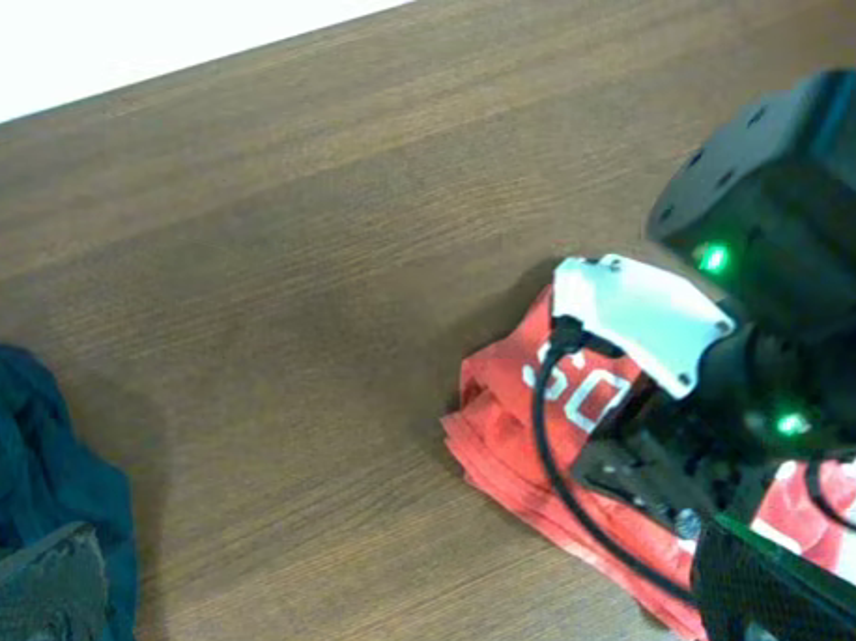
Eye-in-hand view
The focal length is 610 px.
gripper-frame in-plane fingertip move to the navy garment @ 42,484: Left: 0.229 metres, down: 0.180 metres.
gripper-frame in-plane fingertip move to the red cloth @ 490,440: Right: 0.059 metres, down: 0.174 metres.
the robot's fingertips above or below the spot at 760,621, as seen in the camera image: Above.
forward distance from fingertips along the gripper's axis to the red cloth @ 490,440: 0.273 metres.
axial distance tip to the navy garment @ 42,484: 0.230 metres.
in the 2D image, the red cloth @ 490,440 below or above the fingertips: Above.
